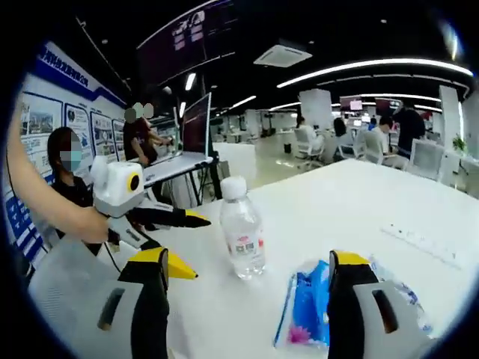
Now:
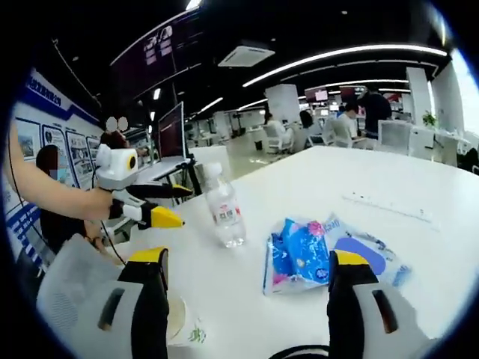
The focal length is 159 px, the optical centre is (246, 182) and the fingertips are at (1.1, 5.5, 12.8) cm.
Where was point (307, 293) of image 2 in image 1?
[324, 351]
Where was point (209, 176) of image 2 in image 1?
[229, 196]
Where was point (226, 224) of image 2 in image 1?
[244, 257]
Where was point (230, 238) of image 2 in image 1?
[246, 271]
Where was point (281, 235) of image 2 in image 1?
[309, 277]
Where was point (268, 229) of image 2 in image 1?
[294, 266]
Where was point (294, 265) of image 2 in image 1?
[318, 320]
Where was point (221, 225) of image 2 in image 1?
[238, 258]
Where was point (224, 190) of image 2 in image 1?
[245, 217]
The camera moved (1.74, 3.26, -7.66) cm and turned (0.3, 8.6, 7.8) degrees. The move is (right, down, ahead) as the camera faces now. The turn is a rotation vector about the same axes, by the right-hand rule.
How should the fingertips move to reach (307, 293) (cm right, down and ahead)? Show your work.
Match in image 1: (324, 351)
Lens distortion: too large to triangulate
Depth ≈ 17.8 cm
Right of the camera ≈ 8.9 cm
Down from the camera ≈ 16.3 cm
Offset = (right, down, depth) - fingertips = (8.9, 16.3, 17.8) - (1.1, 5.5, 12.8) = (7.8, 10.8, 5.0) cm
Would the fingertips close on that exact spot? no
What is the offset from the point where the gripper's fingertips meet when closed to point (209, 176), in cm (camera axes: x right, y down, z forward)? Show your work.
Match in image 1: (229, 196)
Lens distortion: small
Corrected for the turn = (229, 196) rotated by (-0.3, -8.6, -7.8) degrees = (207, 201)
Shift in y = 201 - 176 = 25 px
Pixels from centre = 201 - 182 = 19 px
Depth = (focal length · move down - pixels from centre · move ahead) / shift = (159 · 3.26 - 19 · (-7.66)) / 25 = (518.34 - (-145.54)) / 25 = 663.88 / 25 = 26.6 cm
Right of the camera ≈ -6.4 cm
Down from the camera ≈ -1.1 cm
Offset = (right, down, depth) - fingertips = (-6.4, -1.1, 26.6) - (1.1, 5.5, 12.8) = (-7.5, -6.6, 13.8) cm
Would the fingertips close on that exact spot? no
